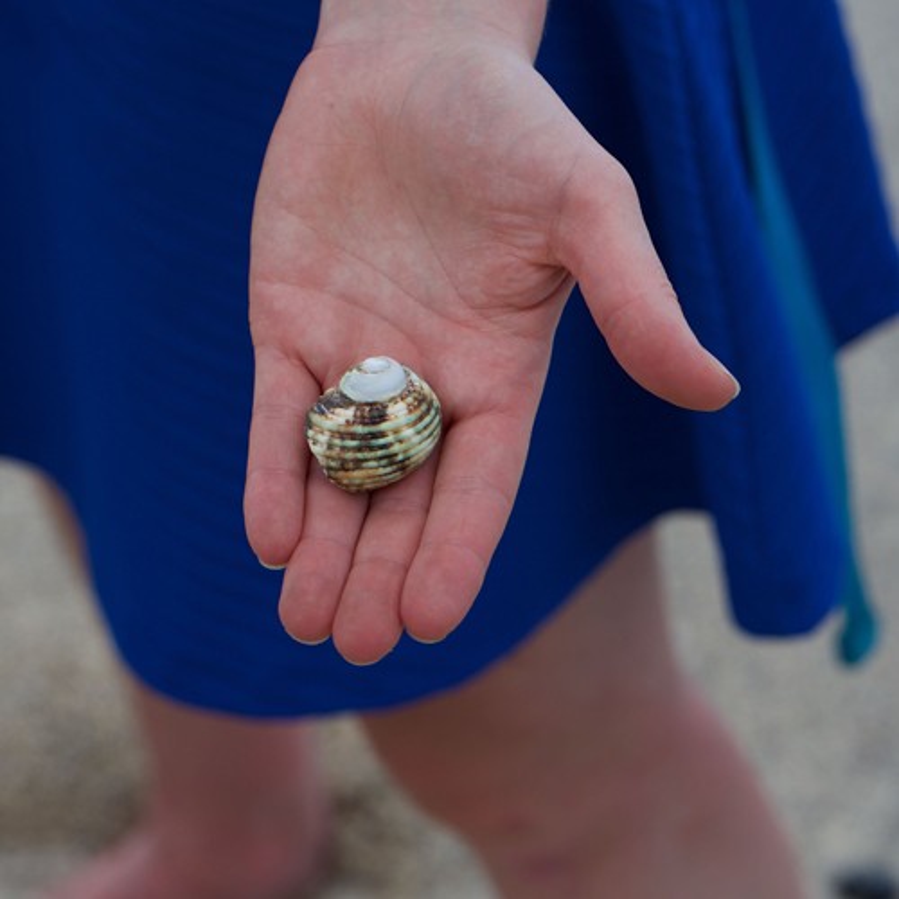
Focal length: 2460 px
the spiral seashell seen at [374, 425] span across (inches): 1.3
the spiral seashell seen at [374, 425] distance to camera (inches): 25.1
